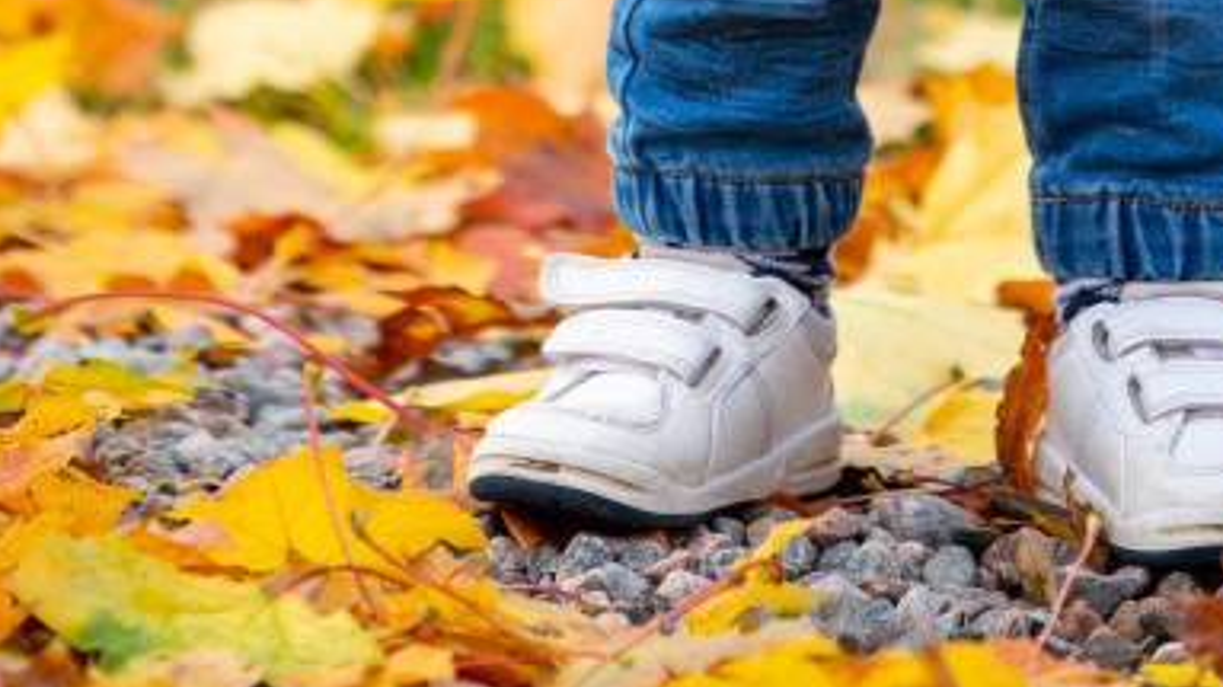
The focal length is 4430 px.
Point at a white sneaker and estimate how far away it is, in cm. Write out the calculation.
Pixel: (668, 397)
Endpoints: (477, 445), (831, 359)
Size in pixels = √((831 - 477)² + (445 - 359)²) = 364 px
Physical size ≈ 12.3 cm
Depth = focal length × physical size / size in pixels = 4430 × 12.3 / 364 = 149.7 cm
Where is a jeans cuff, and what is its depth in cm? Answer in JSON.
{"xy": [1151, 238], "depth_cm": 150.3}
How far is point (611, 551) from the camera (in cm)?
145.8
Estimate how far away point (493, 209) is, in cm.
176.9
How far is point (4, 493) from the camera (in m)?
1.396
